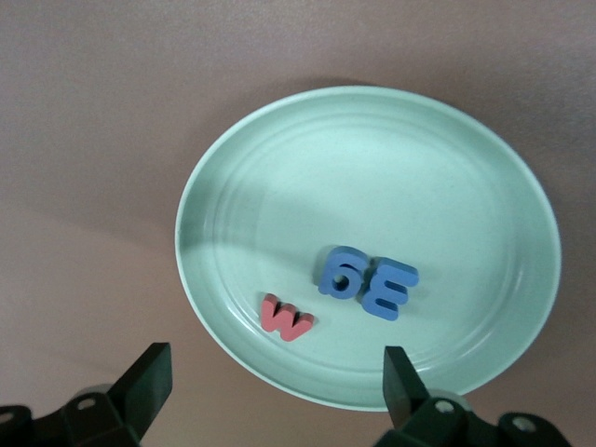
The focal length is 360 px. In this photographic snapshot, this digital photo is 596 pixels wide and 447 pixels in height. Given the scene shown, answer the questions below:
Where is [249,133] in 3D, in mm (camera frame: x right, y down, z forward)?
(-25, -46, 177)

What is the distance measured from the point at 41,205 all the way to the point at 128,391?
196 mm

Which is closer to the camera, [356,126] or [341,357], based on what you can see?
[356,126]

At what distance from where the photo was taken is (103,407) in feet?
0.34

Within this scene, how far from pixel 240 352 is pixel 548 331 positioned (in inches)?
7.52

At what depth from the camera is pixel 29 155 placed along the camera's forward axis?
232 mm

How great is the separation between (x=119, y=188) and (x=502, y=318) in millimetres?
241

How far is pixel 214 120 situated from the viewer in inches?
7.76

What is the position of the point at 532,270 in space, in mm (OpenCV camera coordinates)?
(115, 22, 179)

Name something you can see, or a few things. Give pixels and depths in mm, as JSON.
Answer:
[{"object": "green plate", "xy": [233, 214], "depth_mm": 214}]

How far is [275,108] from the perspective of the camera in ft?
0.53

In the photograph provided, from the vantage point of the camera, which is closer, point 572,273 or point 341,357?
point 572,273

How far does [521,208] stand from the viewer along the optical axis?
0.550 ft

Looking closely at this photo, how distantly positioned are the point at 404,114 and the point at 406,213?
0.06 metres

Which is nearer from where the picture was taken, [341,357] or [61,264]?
[341,357]

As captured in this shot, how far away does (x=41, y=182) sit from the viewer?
0.24 m

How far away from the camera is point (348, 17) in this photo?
16.3cm

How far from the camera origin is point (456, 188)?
7.16 inches
